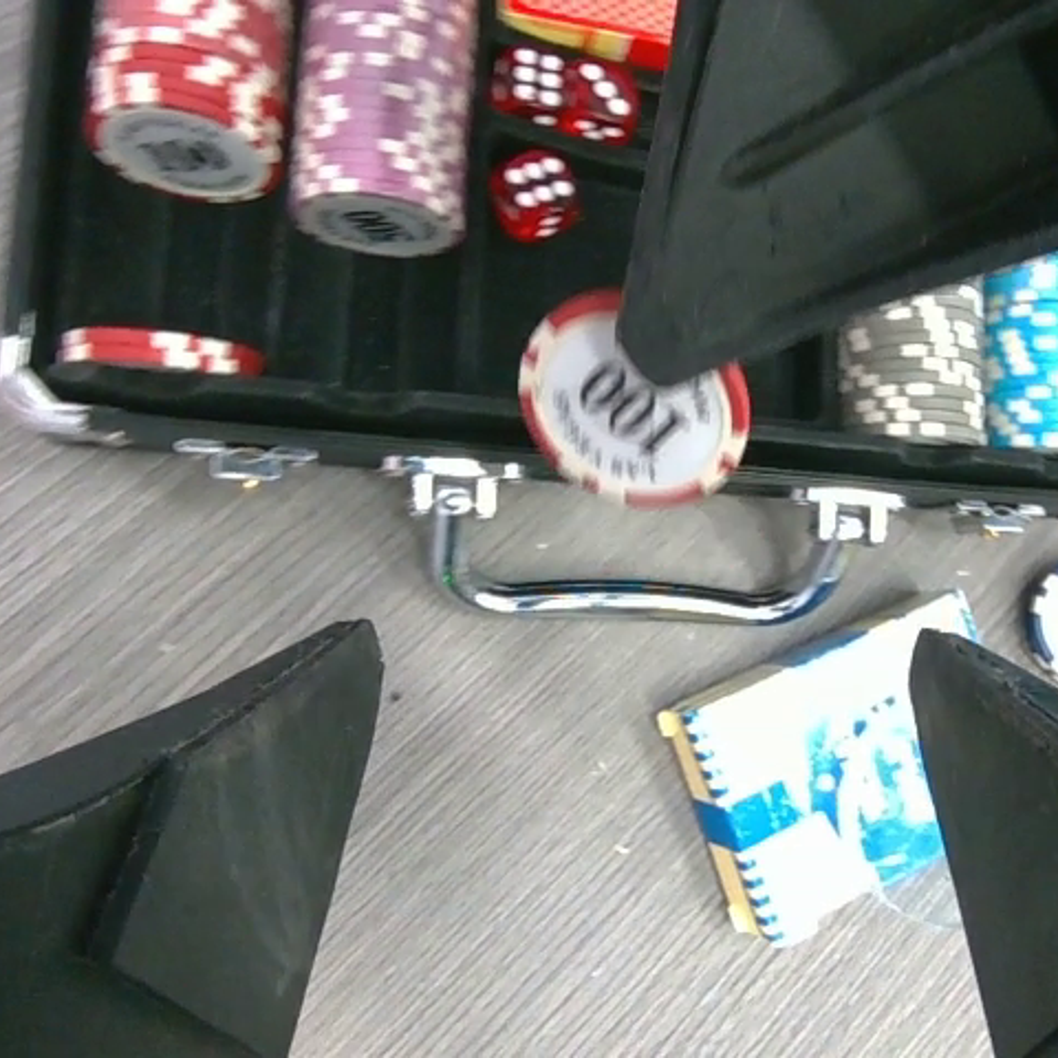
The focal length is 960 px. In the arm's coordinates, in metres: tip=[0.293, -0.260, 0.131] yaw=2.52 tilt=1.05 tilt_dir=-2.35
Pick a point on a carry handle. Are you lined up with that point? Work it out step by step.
Carry handle: at (455, 483)
Going straight down, the gripper lands at: (532, 664)
Offset right in the image ≈ -0.024 m
Offset up in the image ≈ 0.042 m
Image right, in the arm's axes = (cos(yaw), sin(yaw)) = (cos(2.52), sin(2.52)) = (-0.813, 0.582)
Image up, in the arm's axes = (-sin(yaw), cos(yaw)) = (-0.582, -0.813)
Move = offset right × image right + offset up × image up = -0.024 × (-0.813, 0.582) + 0.042 × (-0.582, -0.813) = (-0.005, -0.048) m
New position = tip + move = (0.293, -0.260) + (-0.005, -0.048) = (0.288, -0.308) m
Distance to move = √((-0.005)² + (-0.048)²) = 0.048 m
Lined up (within 0.02 m)? 0.048 ≥ 0.02, so no
